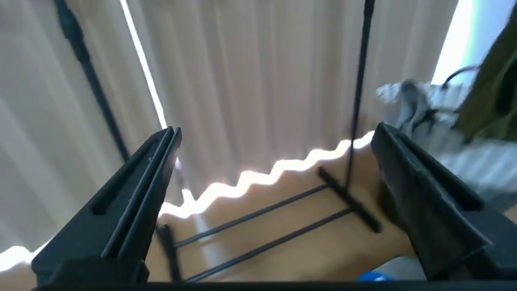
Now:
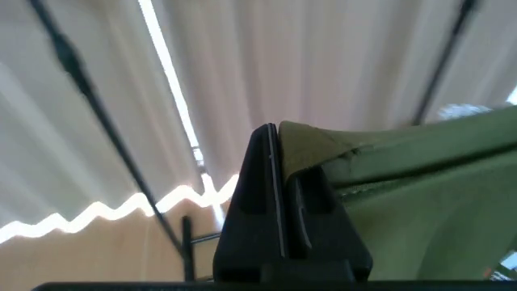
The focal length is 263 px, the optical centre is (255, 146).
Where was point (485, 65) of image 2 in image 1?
[396, 58]
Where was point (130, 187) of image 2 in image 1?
hidden
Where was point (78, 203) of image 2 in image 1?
[41, 229]
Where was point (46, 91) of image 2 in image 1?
[17, 97]
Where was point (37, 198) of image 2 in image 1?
out of view
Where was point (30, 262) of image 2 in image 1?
out of view
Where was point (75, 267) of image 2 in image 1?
out of view
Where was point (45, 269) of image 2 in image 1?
out of view
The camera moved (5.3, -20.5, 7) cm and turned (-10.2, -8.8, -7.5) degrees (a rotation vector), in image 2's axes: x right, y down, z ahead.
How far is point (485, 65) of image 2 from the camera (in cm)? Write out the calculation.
Match in image 1: (396, 58)
Lens distortion: small
With the camera's turn undone = (396, 58) rotated by (10.2, 8.8, 7.5) degrees = (484, 15)
Disparity in y = 15 - 65 = -50 px
Pixels from centre = 15 - 146 = -131 px
Depth = (focal length × move down - pixels from centre × move ahead) / disparity = (263 × (-20.5) - (-131) × 7) / (-50) = (-5391.5 - (-917)) / (-50) = -4474.5 / (-50) = 89.5 cm
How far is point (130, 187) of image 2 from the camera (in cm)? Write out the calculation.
Match in image 1: hidden, so can't triangulate
Depth ≈ 106.0 cm
